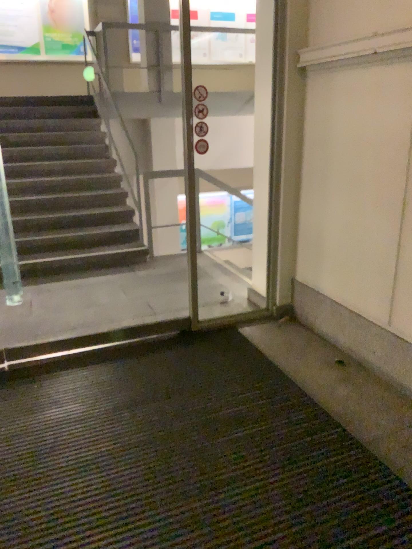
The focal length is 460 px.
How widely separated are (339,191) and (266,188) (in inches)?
25.5

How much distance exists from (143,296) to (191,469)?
2.19 metres

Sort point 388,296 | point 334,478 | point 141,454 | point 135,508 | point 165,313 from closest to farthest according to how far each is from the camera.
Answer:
point 135,508
point 334,478
point 141,454
point 388,296
point 165,313

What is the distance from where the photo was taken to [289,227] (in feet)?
10.9

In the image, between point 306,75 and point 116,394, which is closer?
point 116,394

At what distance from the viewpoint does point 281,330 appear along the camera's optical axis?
10.9 feet

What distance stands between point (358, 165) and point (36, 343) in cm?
232

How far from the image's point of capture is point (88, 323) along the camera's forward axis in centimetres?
346

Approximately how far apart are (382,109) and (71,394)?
2270mm

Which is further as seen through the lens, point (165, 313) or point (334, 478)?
point (165, 313)

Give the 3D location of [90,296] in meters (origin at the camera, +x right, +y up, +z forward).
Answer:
(-1.02, -0.24, 4.07)

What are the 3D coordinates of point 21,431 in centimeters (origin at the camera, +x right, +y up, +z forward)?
(-91, -80, 228)

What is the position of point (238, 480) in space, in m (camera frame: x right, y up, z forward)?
(0.14, -0.89, 1.94)

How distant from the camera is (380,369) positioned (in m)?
2.63

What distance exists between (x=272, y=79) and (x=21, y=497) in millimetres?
2765

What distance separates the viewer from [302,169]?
3.16 m

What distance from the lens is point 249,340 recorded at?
3.16 m

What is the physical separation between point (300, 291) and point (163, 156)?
2.38 m

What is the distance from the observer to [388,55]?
2.30 metres

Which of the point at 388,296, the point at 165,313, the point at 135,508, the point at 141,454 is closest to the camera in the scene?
the point at 135,508

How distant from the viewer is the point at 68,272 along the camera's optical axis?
187 inches

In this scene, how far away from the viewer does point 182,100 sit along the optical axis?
9.34ft

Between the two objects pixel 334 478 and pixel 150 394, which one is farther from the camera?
pixel 150 394
